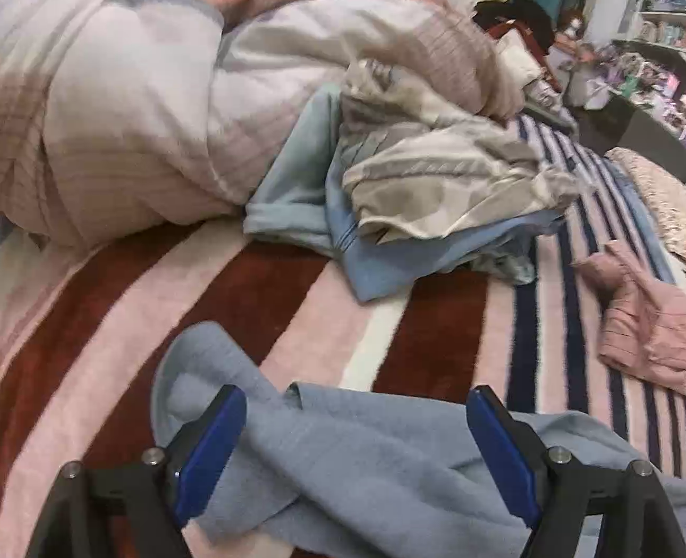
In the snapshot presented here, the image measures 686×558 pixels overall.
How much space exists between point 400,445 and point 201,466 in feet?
0.381

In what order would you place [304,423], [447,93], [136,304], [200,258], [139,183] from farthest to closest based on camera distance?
[447,93], [200,258], [136,304], [139,183], [304,423]

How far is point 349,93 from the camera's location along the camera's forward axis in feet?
0.797

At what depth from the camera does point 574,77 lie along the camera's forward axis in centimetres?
134.0

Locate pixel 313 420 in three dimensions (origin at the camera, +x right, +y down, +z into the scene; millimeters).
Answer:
(-17, 76, 164)

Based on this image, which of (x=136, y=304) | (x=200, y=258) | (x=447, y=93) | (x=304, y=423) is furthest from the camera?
(x=447, y=93)

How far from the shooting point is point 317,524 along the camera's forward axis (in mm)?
140

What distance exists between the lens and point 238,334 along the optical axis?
0.218 m

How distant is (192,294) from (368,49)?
34.9 cm

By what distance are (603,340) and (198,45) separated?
0.464 meters

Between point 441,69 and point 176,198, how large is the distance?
1.369 feet

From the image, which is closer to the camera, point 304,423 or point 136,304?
point 304,423

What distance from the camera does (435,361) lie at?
0.231 meters

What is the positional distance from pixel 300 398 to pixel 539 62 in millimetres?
1876

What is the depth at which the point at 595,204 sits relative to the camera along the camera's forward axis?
52.0 centimetres

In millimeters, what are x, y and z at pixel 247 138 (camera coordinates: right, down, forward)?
(-73, -108, 225)

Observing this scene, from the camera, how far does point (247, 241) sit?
277 mm

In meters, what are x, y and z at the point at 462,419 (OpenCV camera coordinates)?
(0.075, 0.088, 0.181)

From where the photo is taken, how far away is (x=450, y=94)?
45.3cm

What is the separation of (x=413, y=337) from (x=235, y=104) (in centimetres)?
22.5

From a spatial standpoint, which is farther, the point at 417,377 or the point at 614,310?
the point at 614,310

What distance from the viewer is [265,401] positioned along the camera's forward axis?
170mm
